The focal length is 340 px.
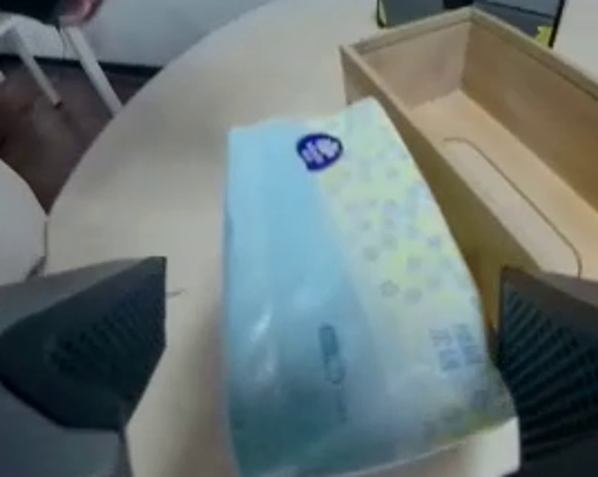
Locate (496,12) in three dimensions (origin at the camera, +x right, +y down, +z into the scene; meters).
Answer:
(0.186, -0.196, 0.230)

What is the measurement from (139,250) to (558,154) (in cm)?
30.4

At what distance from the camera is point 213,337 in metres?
0.21

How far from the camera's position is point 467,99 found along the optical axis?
24.5 cm

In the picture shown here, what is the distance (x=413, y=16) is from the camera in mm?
295

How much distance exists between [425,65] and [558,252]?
162 mm

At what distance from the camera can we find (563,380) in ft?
0.20

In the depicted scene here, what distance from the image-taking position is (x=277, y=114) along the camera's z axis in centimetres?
29.2

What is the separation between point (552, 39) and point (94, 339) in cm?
37.0

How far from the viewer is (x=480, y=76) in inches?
8.71

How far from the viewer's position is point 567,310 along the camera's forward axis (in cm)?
5.8

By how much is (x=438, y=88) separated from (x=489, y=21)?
71 millimetres

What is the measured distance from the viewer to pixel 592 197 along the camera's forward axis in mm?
178

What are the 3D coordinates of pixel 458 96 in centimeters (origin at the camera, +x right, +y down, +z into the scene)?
(13.7, -11.3, 24.9)

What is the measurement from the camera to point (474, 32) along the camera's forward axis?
0.662 ft

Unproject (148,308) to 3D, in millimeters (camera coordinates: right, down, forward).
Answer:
(-38, 19, 87)
